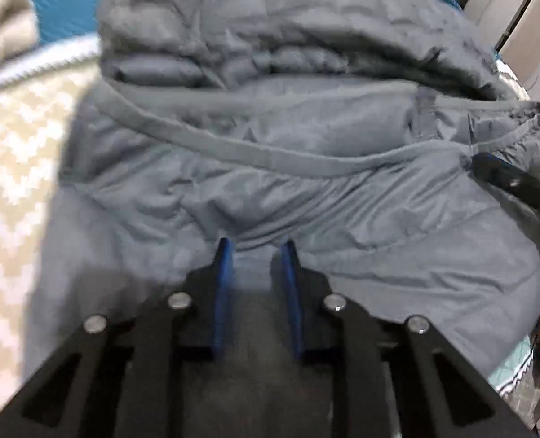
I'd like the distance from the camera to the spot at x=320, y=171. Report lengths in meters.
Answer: 0.128 meters
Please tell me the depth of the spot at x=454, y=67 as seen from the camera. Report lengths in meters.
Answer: 0.180 meters
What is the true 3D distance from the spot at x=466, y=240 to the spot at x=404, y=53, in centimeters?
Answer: 14.5 centimeters
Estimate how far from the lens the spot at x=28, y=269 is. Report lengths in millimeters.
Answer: 116 millimeters
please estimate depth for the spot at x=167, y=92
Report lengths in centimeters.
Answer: 13.9 centimeters
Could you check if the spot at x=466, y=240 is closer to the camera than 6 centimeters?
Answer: no
